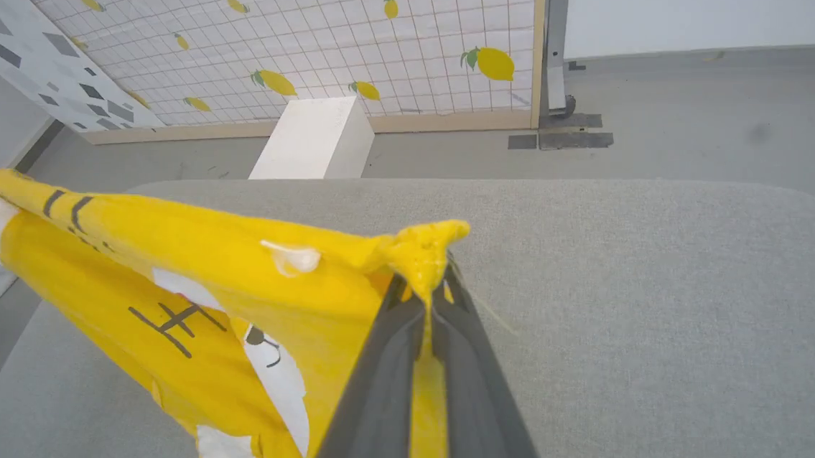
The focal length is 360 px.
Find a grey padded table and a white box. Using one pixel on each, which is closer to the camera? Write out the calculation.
Grey padded table: pixel (637, 311), depth: about 31.8 cm
White box: pixel (314, 138), depth: about 93.8 cm
Compare the depths: 31.8 < 93.8
Answer: grey padded table
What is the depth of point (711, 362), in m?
0.28
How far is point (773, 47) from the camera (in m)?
0.82
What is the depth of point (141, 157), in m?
1.41
